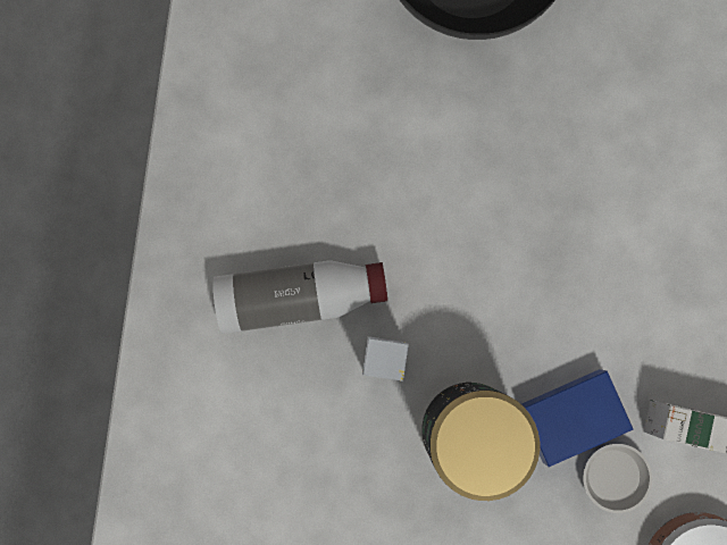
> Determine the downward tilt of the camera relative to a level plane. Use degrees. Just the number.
87
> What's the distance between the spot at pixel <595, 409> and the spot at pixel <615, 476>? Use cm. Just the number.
6
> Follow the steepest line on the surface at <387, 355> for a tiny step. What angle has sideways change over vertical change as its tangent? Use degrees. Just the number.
90
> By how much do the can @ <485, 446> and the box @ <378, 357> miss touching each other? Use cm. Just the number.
3
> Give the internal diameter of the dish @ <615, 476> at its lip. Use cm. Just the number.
5
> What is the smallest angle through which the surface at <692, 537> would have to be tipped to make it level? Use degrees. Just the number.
0
